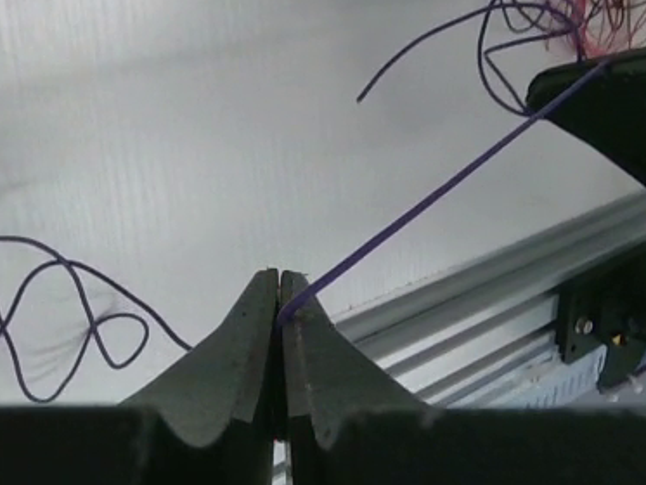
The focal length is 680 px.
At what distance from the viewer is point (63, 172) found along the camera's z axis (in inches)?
10.56

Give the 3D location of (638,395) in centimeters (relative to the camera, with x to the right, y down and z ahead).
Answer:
(28.7, 14.0, 65.3)

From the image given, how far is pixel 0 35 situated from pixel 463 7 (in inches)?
9.27

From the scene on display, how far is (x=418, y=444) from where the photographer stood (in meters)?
0.034

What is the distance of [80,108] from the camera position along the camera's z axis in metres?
0.263

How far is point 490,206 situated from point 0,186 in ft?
0.951

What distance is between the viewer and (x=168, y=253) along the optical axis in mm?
309

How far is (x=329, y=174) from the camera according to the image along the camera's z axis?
13.72 inches

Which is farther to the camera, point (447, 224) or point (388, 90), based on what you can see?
point (447, 224)

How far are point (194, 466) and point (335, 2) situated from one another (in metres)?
0.301

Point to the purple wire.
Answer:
(435, 194)

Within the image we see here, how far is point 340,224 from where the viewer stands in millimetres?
364

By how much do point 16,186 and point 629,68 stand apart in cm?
22.8

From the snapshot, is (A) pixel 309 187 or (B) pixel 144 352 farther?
(A) pixel 309 187

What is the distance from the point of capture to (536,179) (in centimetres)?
45.3

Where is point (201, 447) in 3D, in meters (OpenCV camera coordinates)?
(-0.008, 0.013, 0.042)

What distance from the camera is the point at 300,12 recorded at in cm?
30.8

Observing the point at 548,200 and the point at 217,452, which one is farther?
the point at 548,200
